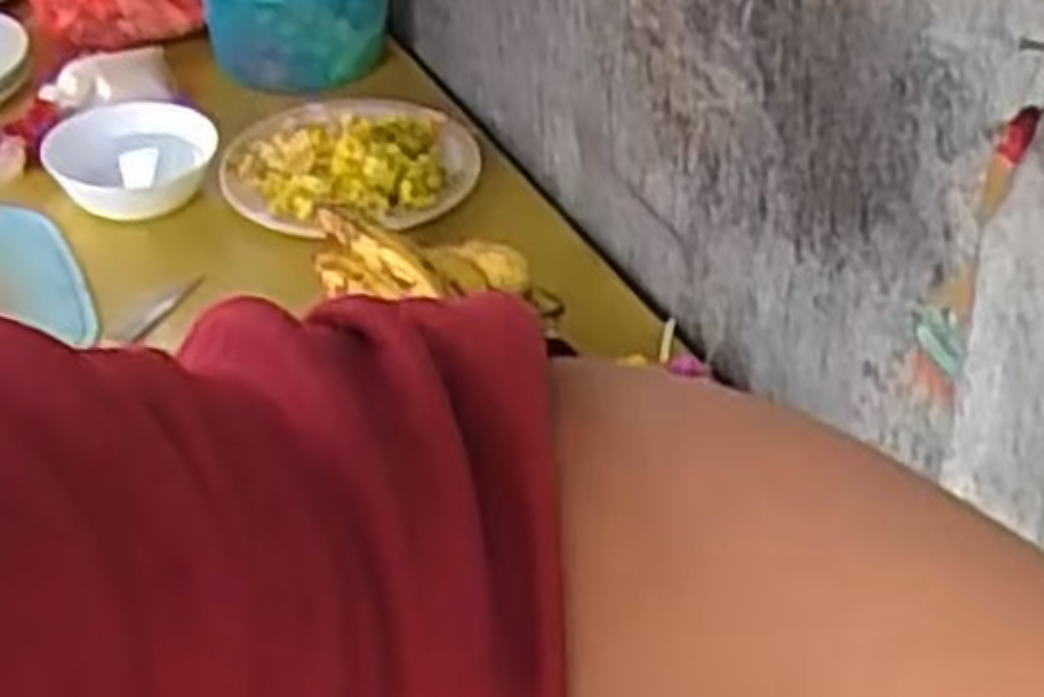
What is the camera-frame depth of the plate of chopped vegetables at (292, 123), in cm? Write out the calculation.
Opposite edges: (217, 178), (482, 154)
True size parallel to the image plane ≈ 22.5 cm
Size in pixels = √((482 − 217)² + (178 − 154)²) = 266 px
Focal length ≈ 1500 px
Depth = focal length × true size / size in pixels = 1500 × 22.5 / 266 = 126.9 cm
